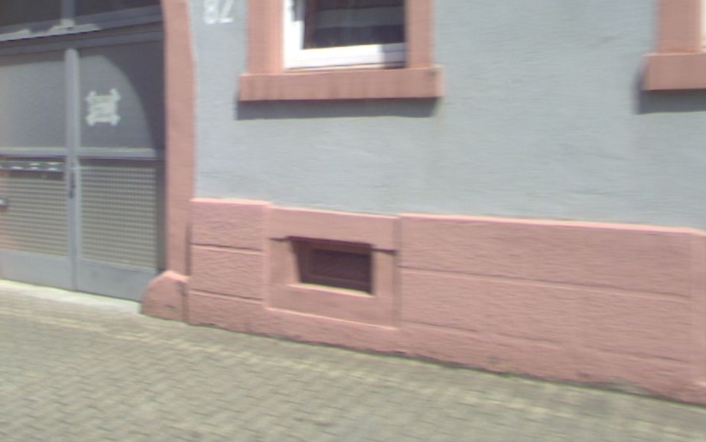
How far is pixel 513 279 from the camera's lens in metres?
4.95

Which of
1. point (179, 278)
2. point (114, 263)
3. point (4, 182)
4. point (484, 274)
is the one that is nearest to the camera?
point (484, 274)

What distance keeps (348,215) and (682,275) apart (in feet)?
6.24

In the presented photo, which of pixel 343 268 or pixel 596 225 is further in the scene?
pixel 343 268

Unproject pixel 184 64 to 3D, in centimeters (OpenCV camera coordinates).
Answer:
(-125, -111, 605)

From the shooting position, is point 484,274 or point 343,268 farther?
point 343,268

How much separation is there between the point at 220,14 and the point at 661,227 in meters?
3.12

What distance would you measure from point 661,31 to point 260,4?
2.48m

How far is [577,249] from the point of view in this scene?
474 cm

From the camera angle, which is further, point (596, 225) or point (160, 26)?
point (160, 26)

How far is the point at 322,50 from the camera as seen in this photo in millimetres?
5795

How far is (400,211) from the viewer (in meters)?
5.29

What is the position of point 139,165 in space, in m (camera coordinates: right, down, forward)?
(-1.76, -0.44, 6.75)

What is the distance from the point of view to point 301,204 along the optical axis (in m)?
5.65

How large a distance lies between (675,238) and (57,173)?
5.07 m

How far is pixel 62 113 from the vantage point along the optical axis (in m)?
7.18

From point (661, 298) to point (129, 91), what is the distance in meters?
4.24

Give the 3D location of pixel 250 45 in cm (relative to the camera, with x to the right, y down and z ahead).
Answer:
(-71, -117, 573)

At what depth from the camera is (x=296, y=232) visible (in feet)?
18.4

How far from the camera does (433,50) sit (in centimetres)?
510

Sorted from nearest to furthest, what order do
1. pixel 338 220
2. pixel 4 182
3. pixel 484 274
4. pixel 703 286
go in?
1. pixel 703 286
2. pixel 484 274
3. pixel 338 220
4. pixel 4 182

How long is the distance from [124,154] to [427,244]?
2931 mm

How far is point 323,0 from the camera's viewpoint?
605cm
